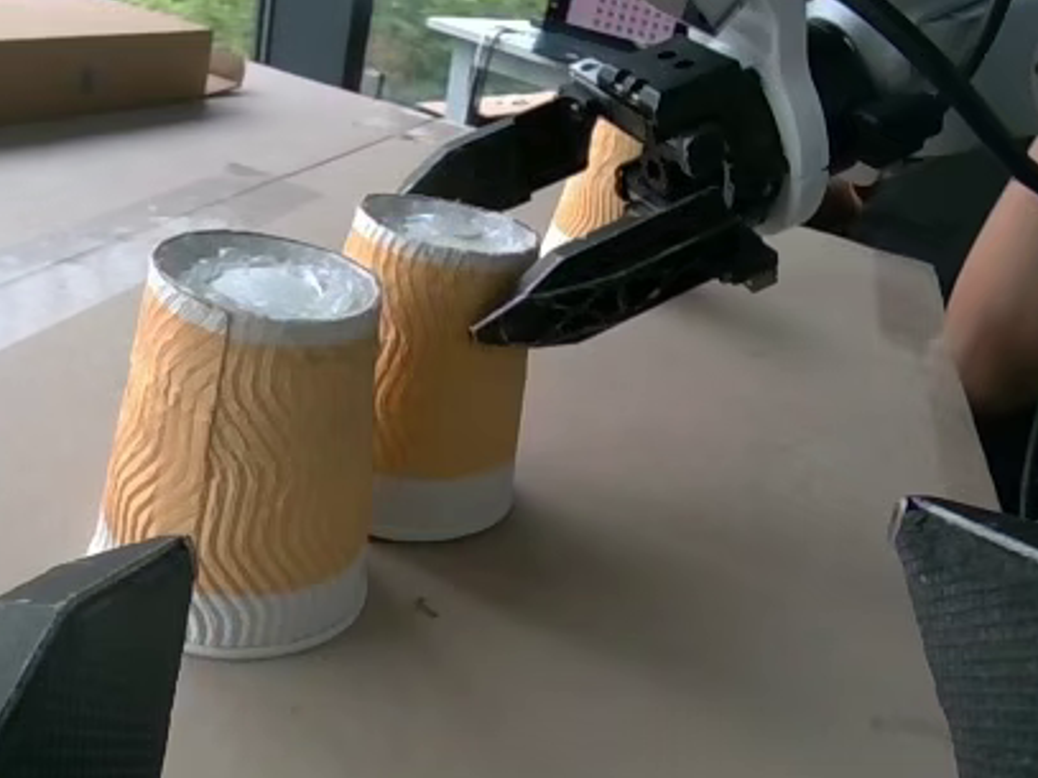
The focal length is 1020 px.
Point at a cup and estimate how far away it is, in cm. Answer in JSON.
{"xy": [241, 440], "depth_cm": 20.8}
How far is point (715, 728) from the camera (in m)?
0.24
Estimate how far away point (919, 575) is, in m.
0.10
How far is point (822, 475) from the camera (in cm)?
37.3
